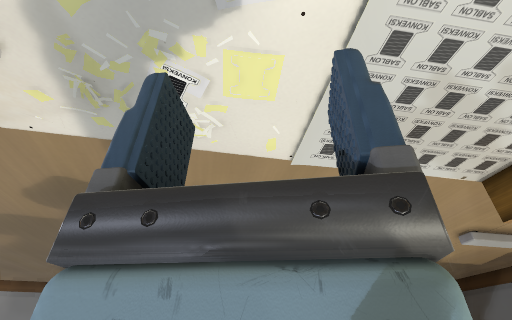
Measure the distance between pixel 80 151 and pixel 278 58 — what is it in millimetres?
520

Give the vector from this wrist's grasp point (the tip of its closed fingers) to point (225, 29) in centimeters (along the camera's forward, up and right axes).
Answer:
(12.1, 9.0, -2.7)

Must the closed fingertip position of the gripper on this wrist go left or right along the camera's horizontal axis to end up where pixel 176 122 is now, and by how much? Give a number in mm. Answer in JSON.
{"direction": "left", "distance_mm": 35}

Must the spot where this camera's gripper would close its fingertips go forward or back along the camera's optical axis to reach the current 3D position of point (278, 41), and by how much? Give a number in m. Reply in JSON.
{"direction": "forward", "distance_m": 0.130}

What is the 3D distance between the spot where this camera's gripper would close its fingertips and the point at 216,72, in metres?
0.178

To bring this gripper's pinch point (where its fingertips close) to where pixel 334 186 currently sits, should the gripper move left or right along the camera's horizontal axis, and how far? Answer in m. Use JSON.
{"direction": "right", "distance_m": 0.020}

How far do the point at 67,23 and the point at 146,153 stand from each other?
0.774 feet

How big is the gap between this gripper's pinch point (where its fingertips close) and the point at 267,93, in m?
0.190

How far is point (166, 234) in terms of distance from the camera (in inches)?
2.58

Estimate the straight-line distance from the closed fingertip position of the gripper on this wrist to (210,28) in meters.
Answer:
0.156

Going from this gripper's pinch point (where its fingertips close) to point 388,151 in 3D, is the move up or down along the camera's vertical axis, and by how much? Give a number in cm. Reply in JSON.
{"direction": "down", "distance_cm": 2.9}

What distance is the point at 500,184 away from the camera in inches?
17.44

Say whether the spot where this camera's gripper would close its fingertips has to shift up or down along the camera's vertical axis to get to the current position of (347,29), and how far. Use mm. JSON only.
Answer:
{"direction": "up", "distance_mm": 90}

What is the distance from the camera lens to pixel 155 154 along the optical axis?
10.1 cm

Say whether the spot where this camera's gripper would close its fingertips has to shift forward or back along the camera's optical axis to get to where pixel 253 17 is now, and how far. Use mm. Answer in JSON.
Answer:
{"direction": "forward", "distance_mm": 112}

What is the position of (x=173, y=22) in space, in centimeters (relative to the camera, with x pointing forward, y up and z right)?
(24.4, 12.5, -7.5)

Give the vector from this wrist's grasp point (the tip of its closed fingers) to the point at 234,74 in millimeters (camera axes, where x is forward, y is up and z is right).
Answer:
(162, 61, -22)

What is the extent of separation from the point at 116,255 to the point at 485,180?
1.951ft

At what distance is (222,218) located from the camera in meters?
0.066

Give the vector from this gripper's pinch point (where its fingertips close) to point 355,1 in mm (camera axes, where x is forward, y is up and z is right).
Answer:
(99, 103, 86)
